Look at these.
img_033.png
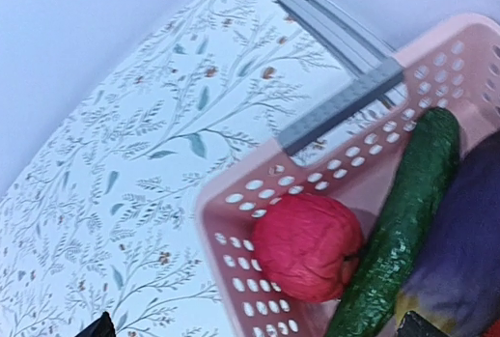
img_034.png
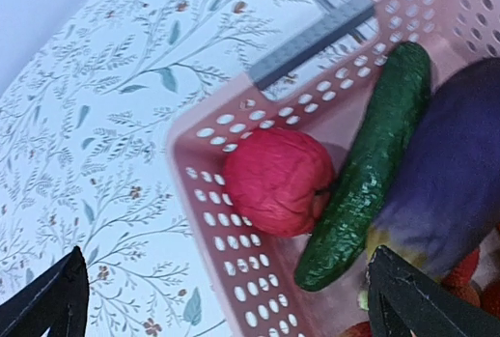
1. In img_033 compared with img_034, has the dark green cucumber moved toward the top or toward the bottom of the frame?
Toward the bottom.
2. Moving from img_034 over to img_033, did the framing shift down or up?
Up.
